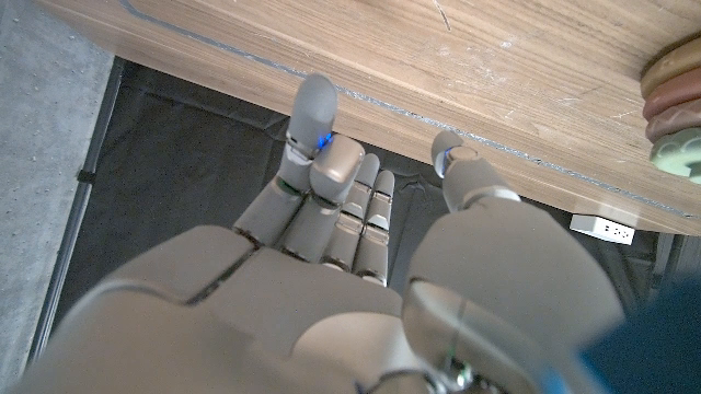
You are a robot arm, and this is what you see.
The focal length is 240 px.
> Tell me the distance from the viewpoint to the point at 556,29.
Approximately 7.1 in
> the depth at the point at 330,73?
Approximately 13.5 in
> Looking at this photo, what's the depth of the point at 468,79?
Approximately 10.5 in
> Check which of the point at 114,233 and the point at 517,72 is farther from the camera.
The point at 114,233
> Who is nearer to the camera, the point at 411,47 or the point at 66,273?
The point at 411,47
